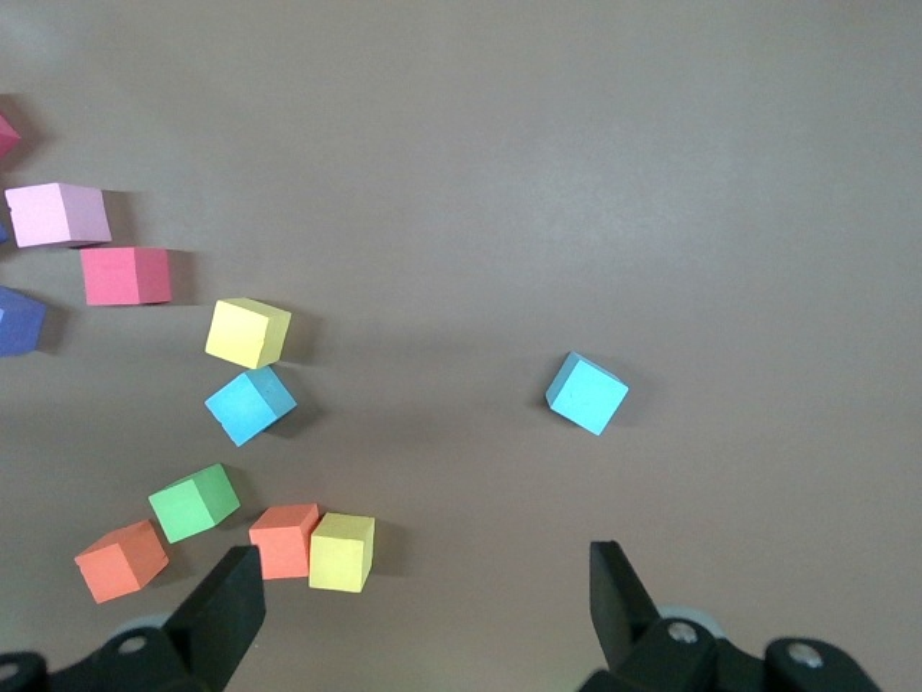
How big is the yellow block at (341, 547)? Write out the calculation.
Physical span ≈ 8.1 cm
Opposite edges: (337, 590), (345, 515)
Span in the image = sqrt((345 - 337)^2 + (590 - 515)^2) = 75 px
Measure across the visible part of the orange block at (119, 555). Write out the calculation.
Physical span ≈ 7.5 cm
Opposite edges: (109, 534), (137, 590)
Span in the image = sqrt((137 - 109)^2 + (590 - 534)^2) = 63 px
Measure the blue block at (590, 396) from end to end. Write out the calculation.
Physical span ≈ 7.3 cm
Opposite edges: (555, 376), (616, 412)
Span in the image = sqrt((616 - 555)^2 + (412 - 376)^2) = 71 px
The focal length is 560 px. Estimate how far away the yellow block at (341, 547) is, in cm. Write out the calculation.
Depth = focal length * physical span / span in the image = 560 * 8.1 / 75 = 60.5 cm
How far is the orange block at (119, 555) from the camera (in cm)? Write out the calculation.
Depth = focal length * physical span / span in the image = 560 * 7.5 / 63 = 66.7 cm
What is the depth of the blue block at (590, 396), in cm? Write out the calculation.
Depth = focal length * physical span / span in the image = 560 * 7.3 / 71 = 57.6 cm
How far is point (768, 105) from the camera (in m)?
0.566
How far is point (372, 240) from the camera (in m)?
0.618
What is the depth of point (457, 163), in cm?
59.9
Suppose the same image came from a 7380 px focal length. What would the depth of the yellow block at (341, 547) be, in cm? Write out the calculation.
Depth = focal length * physical span / span in the image = 7380 * 8.1 / 75 = 797.0 cm
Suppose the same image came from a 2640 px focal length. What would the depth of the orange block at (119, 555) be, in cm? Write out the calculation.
Depth = focal length * physical span / span in the image = 2640 * 7.5 / 63 = 314.3 cm
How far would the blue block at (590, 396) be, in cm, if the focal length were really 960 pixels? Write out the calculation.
Depth = focal length * physical span / span in the image = 960 * 7.3 / 71 = 98.7 cm
